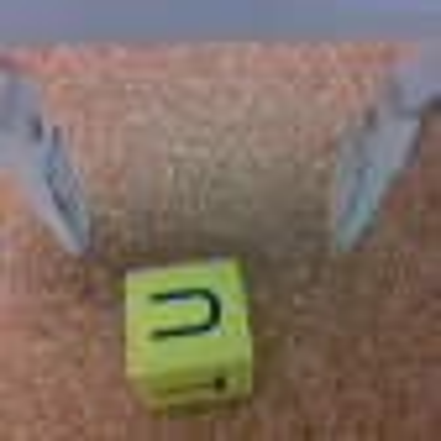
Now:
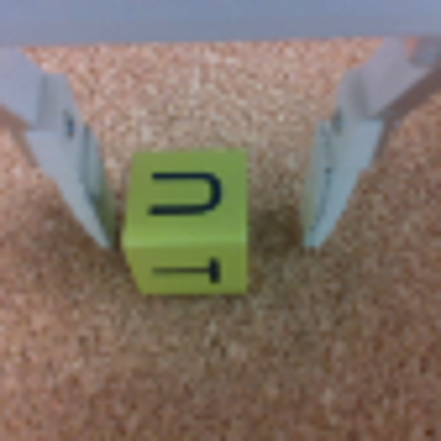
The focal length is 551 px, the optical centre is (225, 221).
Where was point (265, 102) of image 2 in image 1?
[242, 189]
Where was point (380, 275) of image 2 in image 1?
[377, 360]
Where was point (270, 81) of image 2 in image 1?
[244, 167]
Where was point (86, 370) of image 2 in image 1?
out of view
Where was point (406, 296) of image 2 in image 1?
[405, 380]
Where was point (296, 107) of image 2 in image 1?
[273, 192]
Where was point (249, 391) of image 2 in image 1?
out of view
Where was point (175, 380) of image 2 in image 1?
out of view
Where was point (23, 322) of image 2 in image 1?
out of view
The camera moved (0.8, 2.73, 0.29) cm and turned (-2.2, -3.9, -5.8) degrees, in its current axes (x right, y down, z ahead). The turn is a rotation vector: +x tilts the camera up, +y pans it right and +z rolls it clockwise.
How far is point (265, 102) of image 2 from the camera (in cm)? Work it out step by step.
In image 1: (242, 189)
Lens distortion: small
Without the rotation = (242, 189) rotated by (2.2, 3.9, 5.8) degrees = (284, 171)
Disparity in y = 171 − 102 = 69 px
Pixels from centre = 171 − 221 = -50 px
Depth = (focal length × move down − pixels from centre × move ahead) ÷ disparity = (551 × 2.73 − (-50) × 0.29) ÷ 69 = (1504.23 − (-14.5)) ÷ 69 = 1518.73 ÷ 69 = 22.0 cm
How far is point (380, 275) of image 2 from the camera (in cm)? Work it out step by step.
In image 1: (377, 360)
Lens distortion: small
Without the rotation = (377, 360) rotated by (2.2, 3.9, 5.8) degrees = (402, 357)
Disparity in y = 357 − 275 = 82 px
Pixels from centre = 357 − 221 = 136 px
Depth = (focal length × move down − pixels from centre × move ahead) ÷ disparity = (551 × 2.73 − 136 × 0.29) ÷ 82 = (1504.23 − 39.44) ÷ 82 = 1464.79 ÷ 82 = 17.9 cm
